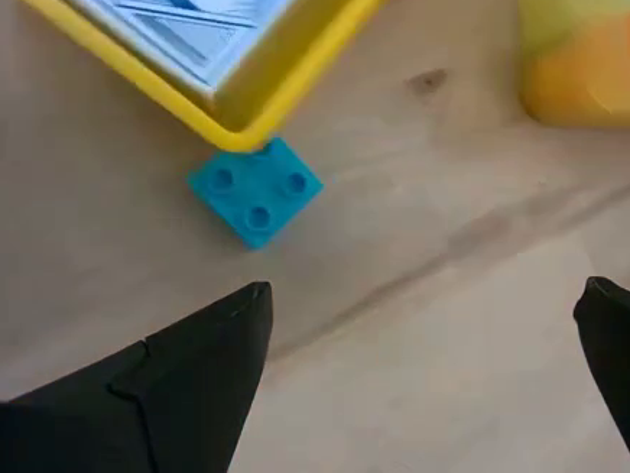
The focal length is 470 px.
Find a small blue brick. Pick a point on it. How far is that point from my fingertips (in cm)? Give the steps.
Where the fingertips would meet: at (426, 299), depth ≈ 11.0 cm
Small blue brick: at (256, 190), depth ≈ 15.1 cm
Ahead = object depth - fingertip depth = 15.1 - 11.0 = 4.1 cm
Right of the fingertips ≈ -5.1 cm
Down from the fingertips ≈ -2.8 cm
Distance = √(ahead² + right² + down²) = √(4.1² + (-5.1)² + (-2.8)²) = 7.1 cm
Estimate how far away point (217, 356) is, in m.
0.08
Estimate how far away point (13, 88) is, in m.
0.15
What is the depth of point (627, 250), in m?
0.23
